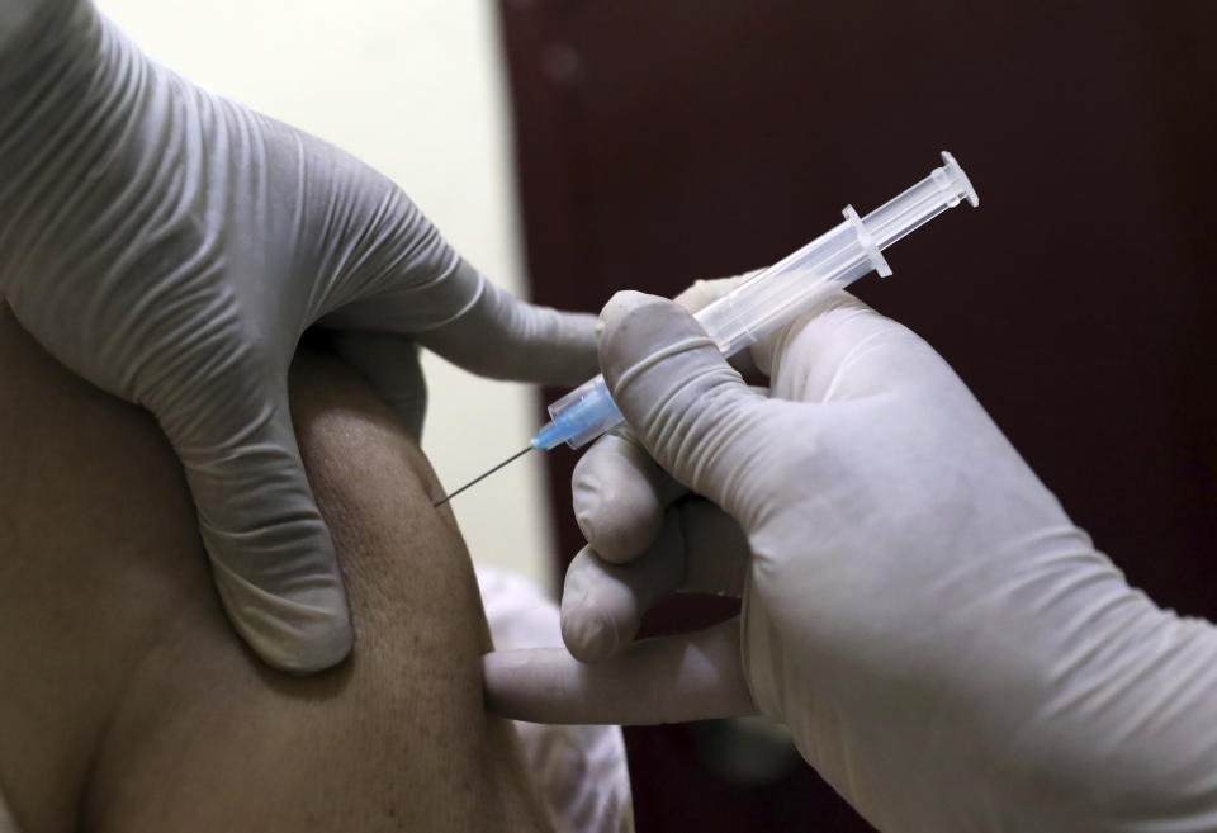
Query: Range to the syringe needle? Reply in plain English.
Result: Relative to the camera, the syringe needle sits at a depth of 8.5 in.
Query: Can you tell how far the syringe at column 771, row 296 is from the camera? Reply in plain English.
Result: In this image, the depth of the syringe at column 771, row 296 is roughly 8.2 in.
